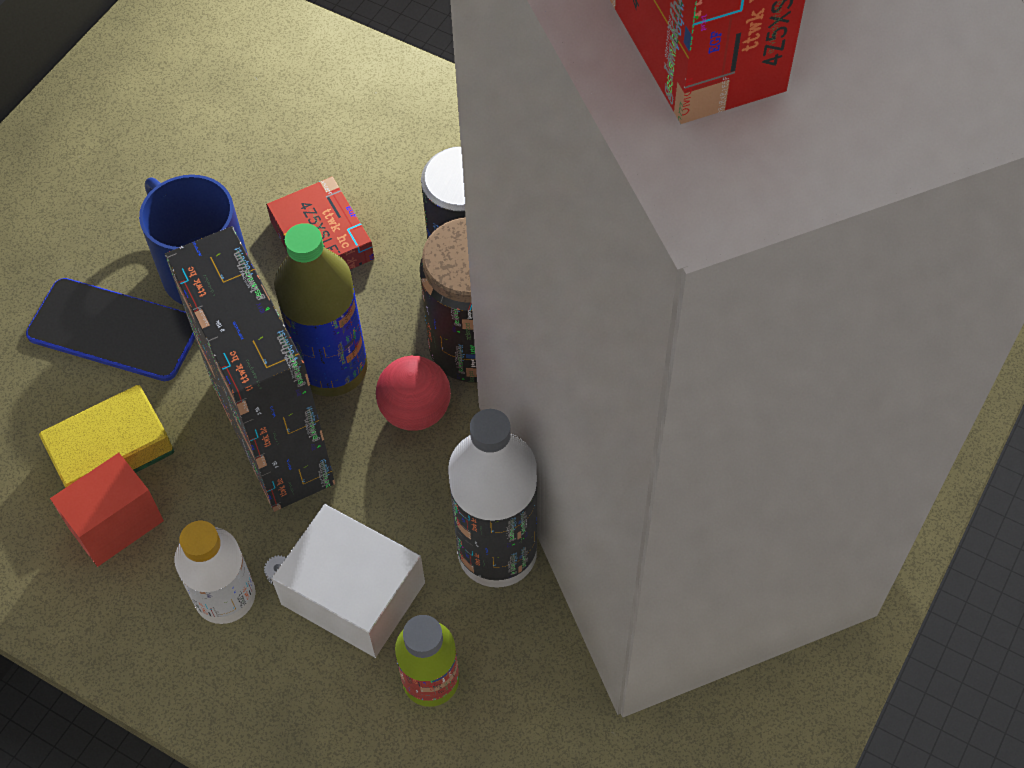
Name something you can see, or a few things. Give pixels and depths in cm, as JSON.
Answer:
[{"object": "block", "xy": [107, 509], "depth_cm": 126.4}]

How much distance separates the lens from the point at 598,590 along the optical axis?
1.128 meters

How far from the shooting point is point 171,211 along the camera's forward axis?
56.27 inches

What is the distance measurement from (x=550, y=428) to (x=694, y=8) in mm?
475

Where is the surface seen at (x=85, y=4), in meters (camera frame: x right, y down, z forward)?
(-0.453, -0.403, 1.609)

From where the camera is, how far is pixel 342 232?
144.5 cm

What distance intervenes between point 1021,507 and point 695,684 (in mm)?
1125

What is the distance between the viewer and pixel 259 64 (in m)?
1.596

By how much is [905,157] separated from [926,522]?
655 mm

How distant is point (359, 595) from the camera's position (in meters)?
1.225

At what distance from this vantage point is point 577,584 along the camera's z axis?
1204 mm

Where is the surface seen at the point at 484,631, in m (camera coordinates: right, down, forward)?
(-0.023, 0.207, 1.267)

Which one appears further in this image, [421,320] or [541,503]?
[421,320]

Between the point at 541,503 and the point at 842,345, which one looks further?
the point at 541,503

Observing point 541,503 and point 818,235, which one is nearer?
point 818,235

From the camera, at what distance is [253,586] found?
4.202ft

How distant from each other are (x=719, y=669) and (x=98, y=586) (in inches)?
20.82

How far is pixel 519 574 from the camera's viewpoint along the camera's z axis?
1.279 metres
